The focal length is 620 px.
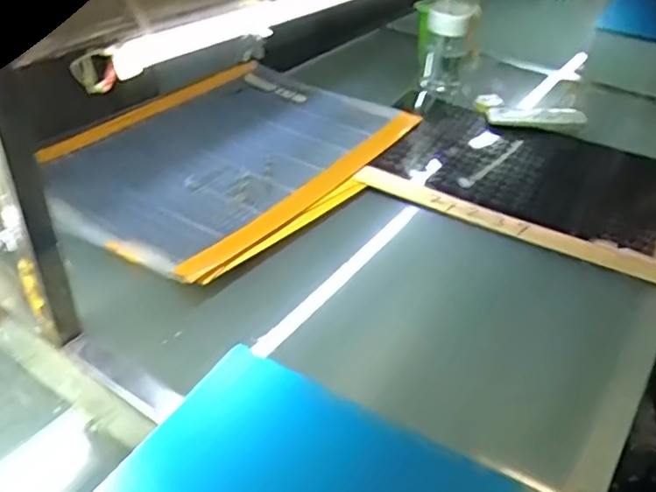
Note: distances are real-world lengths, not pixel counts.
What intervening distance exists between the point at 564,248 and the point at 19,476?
0.676m

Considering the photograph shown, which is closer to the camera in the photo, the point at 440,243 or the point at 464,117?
the point at 440,243

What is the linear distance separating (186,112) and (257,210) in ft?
1.275

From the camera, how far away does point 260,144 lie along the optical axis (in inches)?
38.77

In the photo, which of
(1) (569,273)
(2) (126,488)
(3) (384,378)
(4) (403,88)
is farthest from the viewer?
(4) (403,88)

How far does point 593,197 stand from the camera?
1.193 m

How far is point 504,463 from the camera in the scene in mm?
946

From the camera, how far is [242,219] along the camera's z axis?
0.832 m

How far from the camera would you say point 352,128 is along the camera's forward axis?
40.39 inches

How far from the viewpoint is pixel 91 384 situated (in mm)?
600

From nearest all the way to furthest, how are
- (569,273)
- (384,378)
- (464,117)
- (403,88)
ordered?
1. (569,273)
2. (384,378)
3. (464,117)
4. (403,88)

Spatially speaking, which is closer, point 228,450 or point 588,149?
point 228,450

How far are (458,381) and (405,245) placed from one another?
0.752 feet

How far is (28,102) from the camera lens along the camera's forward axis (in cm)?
120.6

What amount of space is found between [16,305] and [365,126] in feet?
1.966

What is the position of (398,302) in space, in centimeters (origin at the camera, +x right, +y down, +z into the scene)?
(11.0, 8.8, 96.7)

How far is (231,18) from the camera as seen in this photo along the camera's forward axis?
2.111 ft

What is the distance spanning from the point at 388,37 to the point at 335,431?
1.088 meters

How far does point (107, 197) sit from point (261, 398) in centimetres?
41.5

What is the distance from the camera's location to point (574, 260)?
81.2 centimetres

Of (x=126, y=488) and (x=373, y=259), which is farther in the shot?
(x=373, y=259)

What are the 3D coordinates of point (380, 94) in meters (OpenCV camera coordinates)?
(0.125, -0.358, 1.466)

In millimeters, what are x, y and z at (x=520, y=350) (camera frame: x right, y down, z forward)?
(272, 148, 872)
